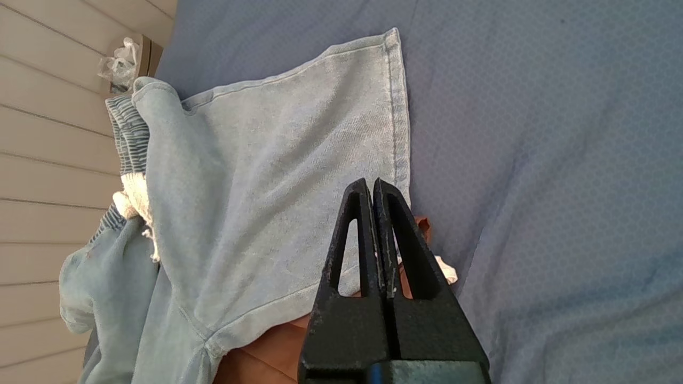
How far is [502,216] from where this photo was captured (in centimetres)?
26.8

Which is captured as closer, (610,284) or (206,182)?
(610,284)

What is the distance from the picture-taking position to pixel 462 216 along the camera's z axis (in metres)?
0.28

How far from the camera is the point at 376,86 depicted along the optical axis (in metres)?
0.32

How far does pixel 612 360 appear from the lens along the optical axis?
0.732ft

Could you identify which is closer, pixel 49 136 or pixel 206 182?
pixel 206 182

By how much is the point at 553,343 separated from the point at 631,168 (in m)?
0.14

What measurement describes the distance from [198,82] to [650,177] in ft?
1.62

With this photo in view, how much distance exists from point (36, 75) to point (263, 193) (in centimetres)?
80.6

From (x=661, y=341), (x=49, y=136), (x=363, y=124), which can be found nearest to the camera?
(x=661, y=341)

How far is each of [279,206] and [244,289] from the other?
0.09 m

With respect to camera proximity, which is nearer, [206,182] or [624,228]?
[624,228]

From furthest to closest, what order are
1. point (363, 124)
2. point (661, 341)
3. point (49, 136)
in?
1. point (49, 136)
2. point (363, 124)
3. point (661, 341)

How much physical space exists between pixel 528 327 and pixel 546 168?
11.9cm

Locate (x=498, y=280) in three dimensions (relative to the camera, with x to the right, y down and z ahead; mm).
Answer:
(118, 67, 260)

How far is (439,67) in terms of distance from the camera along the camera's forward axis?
0.31 meters

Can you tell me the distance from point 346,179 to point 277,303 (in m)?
0.13

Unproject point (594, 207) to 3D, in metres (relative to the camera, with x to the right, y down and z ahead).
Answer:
(0.180, 0.010, 0.243)

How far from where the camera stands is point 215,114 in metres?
0.40

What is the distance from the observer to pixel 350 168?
12.67 inches

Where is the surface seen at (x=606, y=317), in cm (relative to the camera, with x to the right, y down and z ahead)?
(17.8, 8.4, 22.9)

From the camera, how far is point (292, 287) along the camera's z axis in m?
0.32

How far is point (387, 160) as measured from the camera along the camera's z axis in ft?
1.00
